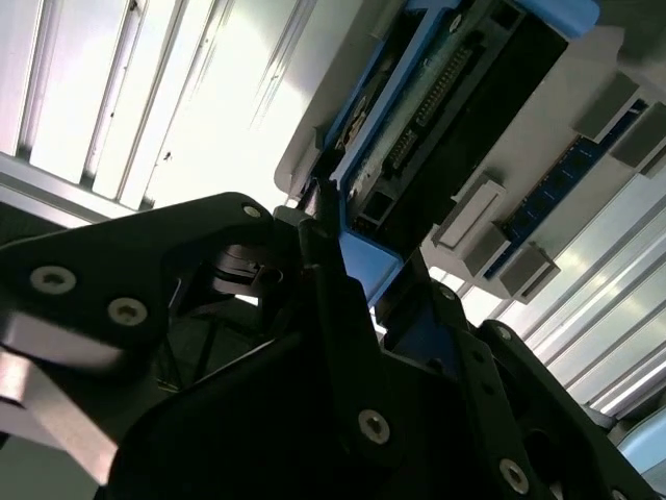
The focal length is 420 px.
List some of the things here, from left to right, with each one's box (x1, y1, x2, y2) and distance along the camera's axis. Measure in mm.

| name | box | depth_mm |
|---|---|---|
| light blue plastic part | [331, 8, 446, 194] | 123 |
| light blue plastic part | [339, 230, 404, 307] | 123 |

